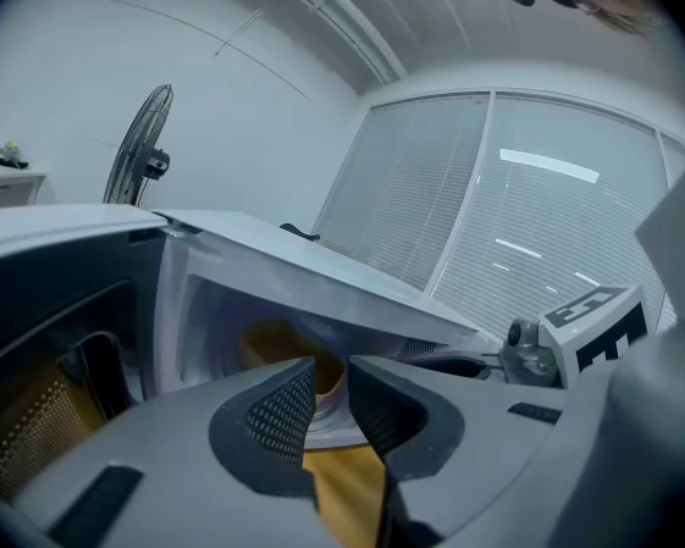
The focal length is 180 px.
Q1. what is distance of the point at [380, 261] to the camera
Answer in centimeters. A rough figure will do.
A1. ~110 cm

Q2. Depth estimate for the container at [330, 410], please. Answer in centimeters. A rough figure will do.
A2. ~24 cm

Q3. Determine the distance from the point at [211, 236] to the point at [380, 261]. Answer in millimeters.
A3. ~1059 mm

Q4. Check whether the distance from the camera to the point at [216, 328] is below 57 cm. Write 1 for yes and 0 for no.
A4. 1

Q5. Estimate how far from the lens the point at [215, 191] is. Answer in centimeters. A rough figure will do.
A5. ~108 cm

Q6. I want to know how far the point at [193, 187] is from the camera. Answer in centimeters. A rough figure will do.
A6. ~98 cm

